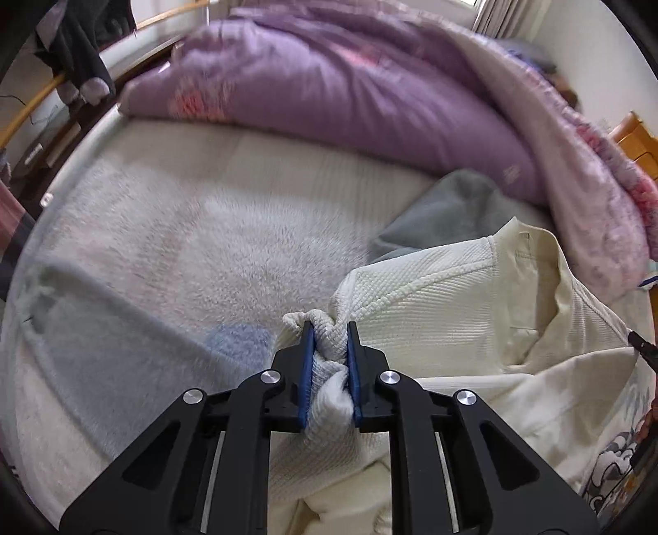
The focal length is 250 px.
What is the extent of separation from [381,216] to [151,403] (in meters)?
0.318

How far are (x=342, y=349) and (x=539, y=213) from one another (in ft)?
1.601

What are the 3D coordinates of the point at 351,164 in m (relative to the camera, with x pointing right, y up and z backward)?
(0.031, 0.134, -0.319)

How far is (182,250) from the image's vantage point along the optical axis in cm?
23.2

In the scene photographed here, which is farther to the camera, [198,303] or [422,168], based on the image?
[422,168]

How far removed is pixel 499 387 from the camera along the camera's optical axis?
0.153 metres

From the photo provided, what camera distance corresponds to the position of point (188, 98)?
27.9 cm

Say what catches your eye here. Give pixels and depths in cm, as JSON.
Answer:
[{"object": "grey cloth", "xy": [448, 210], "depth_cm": 28.4}, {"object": "cream waffle-knit garment", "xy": [444, 296], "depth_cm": 14.9}]

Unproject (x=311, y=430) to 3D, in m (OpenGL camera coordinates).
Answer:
(-0.007, -0.066, -0.085)

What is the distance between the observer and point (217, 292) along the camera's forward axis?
22.2 centimetres

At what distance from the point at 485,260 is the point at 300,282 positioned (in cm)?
16.6

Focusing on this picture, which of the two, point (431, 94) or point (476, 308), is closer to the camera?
point (476, 308)

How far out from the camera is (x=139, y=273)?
0.694 feet

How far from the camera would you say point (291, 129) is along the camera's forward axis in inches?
12.39

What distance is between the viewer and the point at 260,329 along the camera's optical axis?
216 mm

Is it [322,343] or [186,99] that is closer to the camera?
[322,343]

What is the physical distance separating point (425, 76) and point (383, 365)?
479 millimetres

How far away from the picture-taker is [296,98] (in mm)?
286
